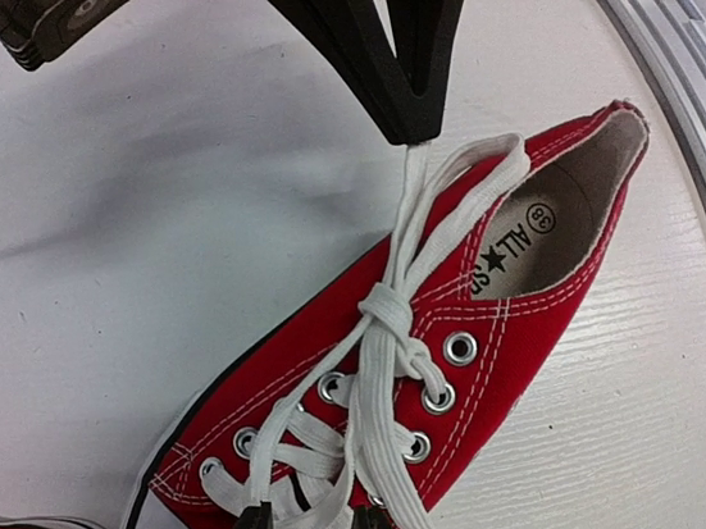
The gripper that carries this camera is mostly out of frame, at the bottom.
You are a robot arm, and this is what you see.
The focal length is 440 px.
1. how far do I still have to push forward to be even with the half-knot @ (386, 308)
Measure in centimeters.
3.9 centimeters
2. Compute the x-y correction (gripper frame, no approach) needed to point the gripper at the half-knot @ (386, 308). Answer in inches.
right by 0.7 inches / up by 1.4 inches
